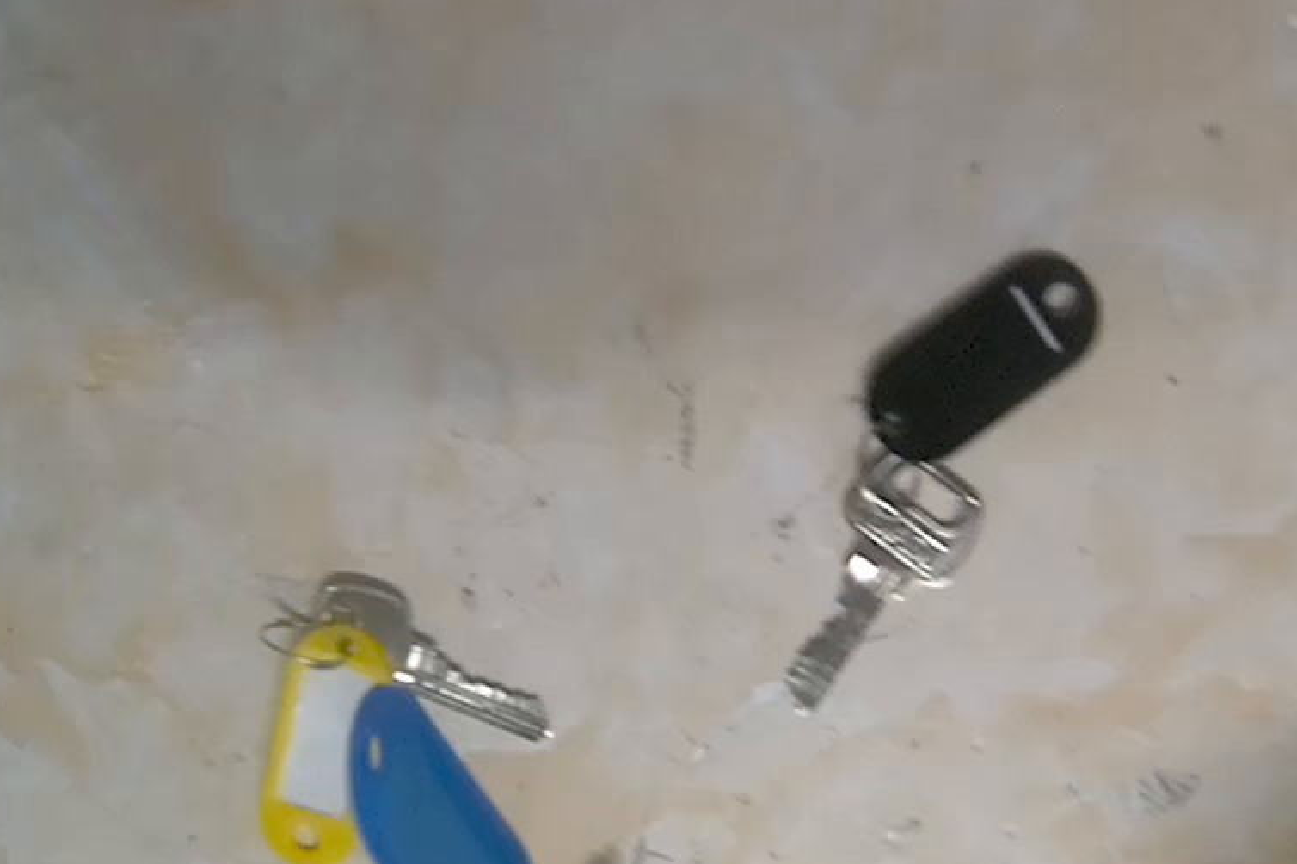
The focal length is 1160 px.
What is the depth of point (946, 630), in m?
0.229
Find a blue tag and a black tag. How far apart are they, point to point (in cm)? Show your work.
Blue tag: at (441, 844), depth: about 23.7 cm
Black tag: at (1015, 327), depth: about 22.2 cm
Gap in the image plane: about 14.9 cm
Depth gap = 23.7 - 22.2 = 1.5 cm
Total distance = sqrt(gap in the image plane^2 + depth gap^2) = sqrt(14.9^2 + 1.5^2) = 15.0 cm
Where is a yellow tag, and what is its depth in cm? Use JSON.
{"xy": [338, 665], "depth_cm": 23.6}
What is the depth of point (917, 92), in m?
0.223
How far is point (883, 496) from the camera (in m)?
0.228
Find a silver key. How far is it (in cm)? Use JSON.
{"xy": [912, 536], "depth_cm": 22.8}
